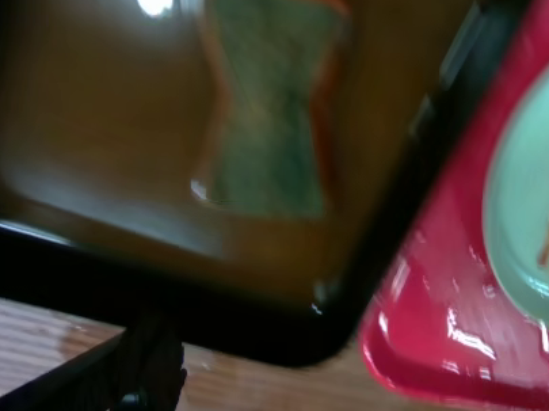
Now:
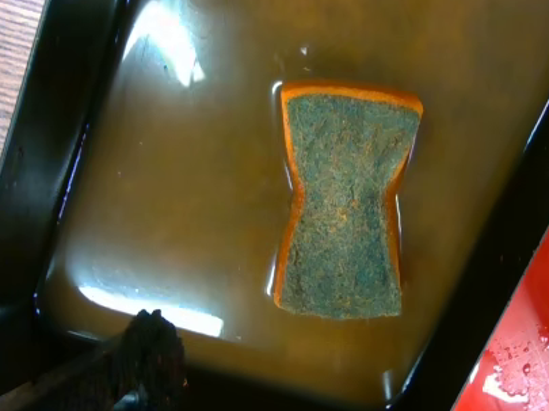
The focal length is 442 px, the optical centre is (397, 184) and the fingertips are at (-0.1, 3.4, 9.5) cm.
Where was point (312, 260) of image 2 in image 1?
[235, 158]
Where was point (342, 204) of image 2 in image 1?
[265, 104]
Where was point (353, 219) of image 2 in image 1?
[276, 119]
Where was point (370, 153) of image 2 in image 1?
[293, 53]
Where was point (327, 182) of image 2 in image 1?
[250, 81]
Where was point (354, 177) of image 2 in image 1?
[277, 77]
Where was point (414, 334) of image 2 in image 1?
[343, 236]
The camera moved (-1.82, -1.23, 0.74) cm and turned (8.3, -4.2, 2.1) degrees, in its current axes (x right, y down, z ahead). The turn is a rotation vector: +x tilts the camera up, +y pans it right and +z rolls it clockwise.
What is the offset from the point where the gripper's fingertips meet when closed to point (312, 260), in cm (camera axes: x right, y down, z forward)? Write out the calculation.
Same point in image 1: (235, 158)
Lens distortion: small
Corrected for the turn = (235, 158) rotated by (-8.3, 4.2, -2.1) degrees = (271, 227)
Parallax in x = 271 - 312 = -41 px
Pixels from centre = 271 - 397 = -126 px
Depth = (focal length * move right - pixels from centre * move ahead) / parallax = (442 * (-1.82) - (-126) * 0.74) / (-41) = (-804.44 - (-93.24)) / (-41) = -711.2 / (-41) = 17.3 cm
Right of the camera = (x - centre x) * depth / focal length = (312 - 397) * 17.3 / 442 = -3.3 cm
Down from the camera = (y - centre y) * depth / focal length = (260 - 184) * 17.3 / 442 = 3.0 cm
Offset = (right, down, depth) - fingertips = (-3.3, 3.0, 17.3) - (-0.1, 3.4, 9.5) = (-3.2, -0.4, 7.8) cm
Between the fingers? no
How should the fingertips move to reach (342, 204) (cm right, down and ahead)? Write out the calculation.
Same point in image 1: (265, 104)
Lens distortion: small
Corrected for the turn = (265, 104) rotated by (-8.3, 4.2, -2.1) degrees = (300, 174)
Parallax in x = 300 - 342 = -42 px
Pixels from centre = 300 - 397 = -97 px
Depth = (focal length * move right - pixels from centre * move ahead) / parallax = (442 * (-1.82) - (-97) * 0.74) / (-42) = (-804.44 - (-71.78)) / (-42) = -732.66 / (-42) = 17.4 cm
Right of the camera = (x - centre x) * depth / focal length = (342 - 397) * 17.4 / 442 = -2.2 cm
Down from the camera = (y - centre y) * depth / focal length = (204 - 184) * 17.4 / 442 = 0.8 cm
Offset = (right, down, depth) - fingertips = (-2.2, 0.8, 17.4) - (-0.1, 3.4, 9.5) = (-2.1, -2.6, 7.9) cm
Between the fingers? no
